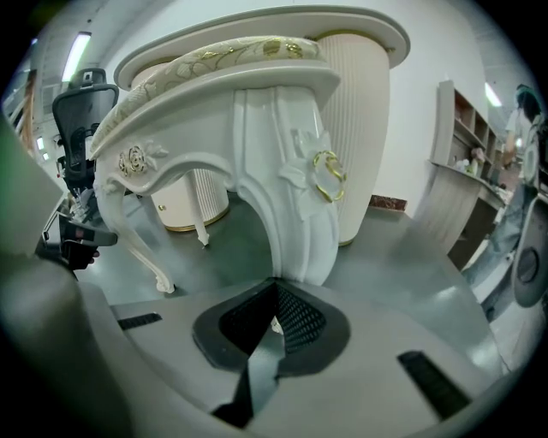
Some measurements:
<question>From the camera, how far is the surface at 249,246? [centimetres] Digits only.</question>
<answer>44.8</answer>
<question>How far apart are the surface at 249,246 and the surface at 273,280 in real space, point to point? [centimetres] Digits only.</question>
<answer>36.2</answer>
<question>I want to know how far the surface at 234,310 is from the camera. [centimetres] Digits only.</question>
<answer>6.3</answer>
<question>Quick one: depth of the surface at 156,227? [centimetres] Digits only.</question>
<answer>53.6</answer>
